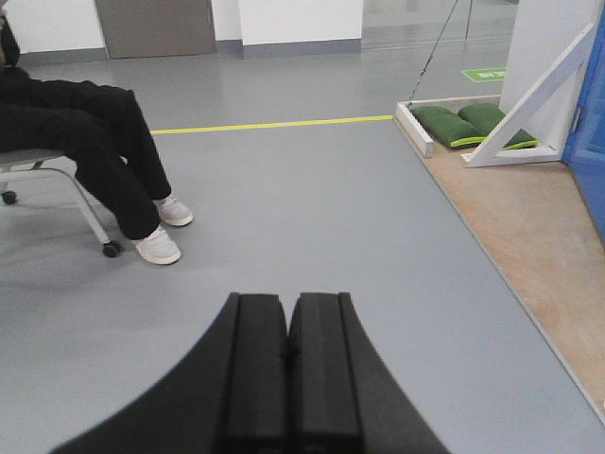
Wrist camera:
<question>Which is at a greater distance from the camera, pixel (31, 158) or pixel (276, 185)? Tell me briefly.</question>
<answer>Pixel (276, 185) lies farther out.</answer>
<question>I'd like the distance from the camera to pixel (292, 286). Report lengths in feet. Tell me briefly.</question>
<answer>It's roughly 4.8 ft from the lens.</answer>
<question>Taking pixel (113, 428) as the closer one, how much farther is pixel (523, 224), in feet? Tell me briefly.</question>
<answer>I'd say 5.2 ft.</answer>
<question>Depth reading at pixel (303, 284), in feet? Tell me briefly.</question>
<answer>About 4.8 ft.</answer>
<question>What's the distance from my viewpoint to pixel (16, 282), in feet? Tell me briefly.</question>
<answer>Close to 5.1 ft.</answer>
